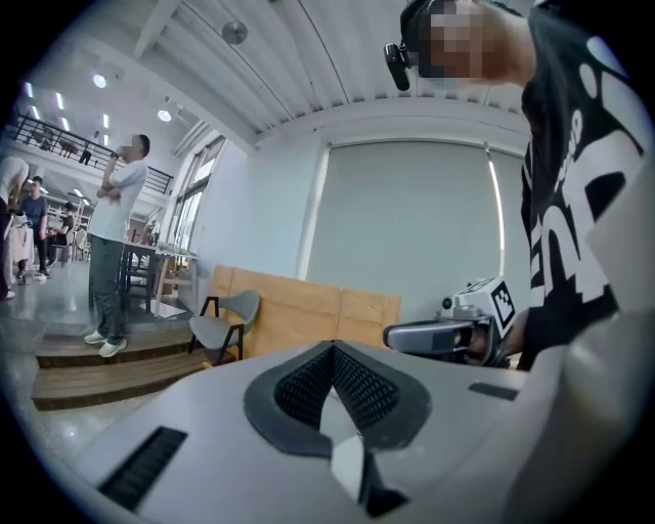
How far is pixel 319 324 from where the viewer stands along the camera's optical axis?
1.13m

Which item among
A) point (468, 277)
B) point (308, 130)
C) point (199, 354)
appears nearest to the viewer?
point (468, 277)

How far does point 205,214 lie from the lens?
210.0cm

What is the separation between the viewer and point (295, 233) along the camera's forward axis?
1358 millimetres

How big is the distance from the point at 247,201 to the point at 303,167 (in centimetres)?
81.1

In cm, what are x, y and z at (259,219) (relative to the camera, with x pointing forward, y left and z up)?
(155.7, 74.8, 47.4)

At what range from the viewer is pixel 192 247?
2126 millimetres

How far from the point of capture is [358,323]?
3.414 ft

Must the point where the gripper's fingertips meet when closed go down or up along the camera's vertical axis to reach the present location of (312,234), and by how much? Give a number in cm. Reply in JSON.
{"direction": "up", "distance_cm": 33.2}

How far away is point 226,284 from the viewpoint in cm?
150.8

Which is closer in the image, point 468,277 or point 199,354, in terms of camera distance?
point 468,277

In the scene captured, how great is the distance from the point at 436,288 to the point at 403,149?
54.61 inches

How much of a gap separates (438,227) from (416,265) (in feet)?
1.26

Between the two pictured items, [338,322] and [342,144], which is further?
[342,144]

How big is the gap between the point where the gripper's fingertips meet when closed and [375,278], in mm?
1219

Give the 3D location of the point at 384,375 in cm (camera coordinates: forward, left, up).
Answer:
(6.6, -2.8, -5.7)

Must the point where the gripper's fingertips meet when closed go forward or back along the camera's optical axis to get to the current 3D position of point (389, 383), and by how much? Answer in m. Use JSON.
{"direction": "back", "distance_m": 0.047}

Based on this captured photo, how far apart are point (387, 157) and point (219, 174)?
265.4cm

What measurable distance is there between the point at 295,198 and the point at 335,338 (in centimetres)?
129.8

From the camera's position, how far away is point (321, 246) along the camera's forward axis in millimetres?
1465

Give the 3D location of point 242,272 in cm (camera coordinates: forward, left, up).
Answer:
(146.6, 89.0, -9.9)

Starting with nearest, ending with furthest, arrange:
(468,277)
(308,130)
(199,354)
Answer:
(468,277) < (199,354) < (308,130)

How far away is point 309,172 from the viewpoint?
141.0 centimetres

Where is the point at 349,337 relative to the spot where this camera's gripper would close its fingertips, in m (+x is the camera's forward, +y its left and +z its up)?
(0.936, -0.142, -0.482)

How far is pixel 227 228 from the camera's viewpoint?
1.76 meters

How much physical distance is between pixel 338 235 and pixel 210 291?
1587 millimetres
